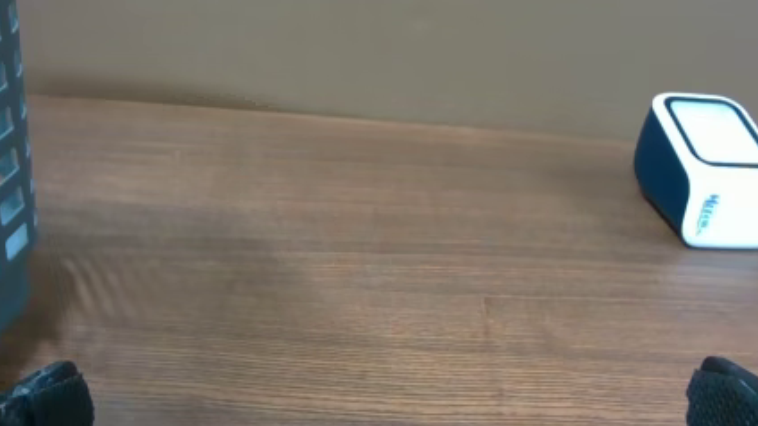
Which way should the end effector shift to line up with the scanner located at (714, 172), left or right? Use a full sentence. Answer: To grasp the scanner located at (714, 172), the jaws have to slide right.
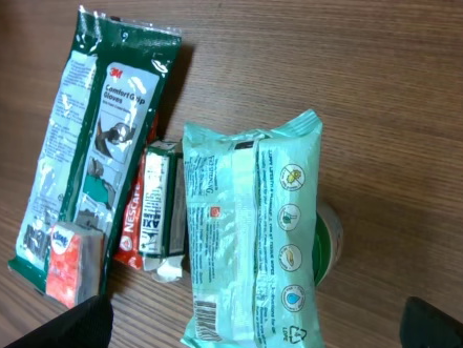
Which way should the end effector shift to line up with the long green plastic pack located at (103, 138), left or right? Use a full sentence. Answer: To grasp the long green plastic pack located at (103, 138), the jaws have to slide left.
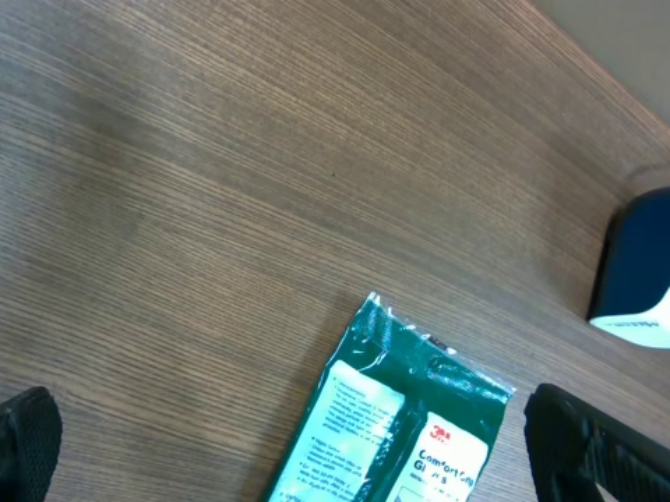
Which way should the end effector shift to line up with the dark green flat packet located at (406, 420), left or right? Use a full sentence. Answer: To grasp the dark green flat packet located at (406, 420), the jaws have to slide right.
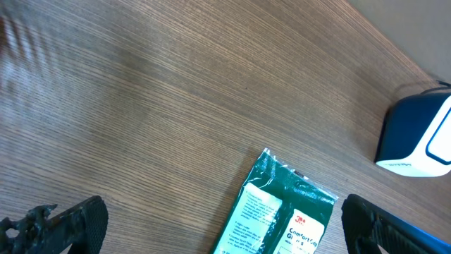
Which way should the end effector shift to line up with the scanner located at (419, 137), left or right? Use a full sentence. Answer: To grasp the scanner located at (419, 137), the jaws have to slide right.
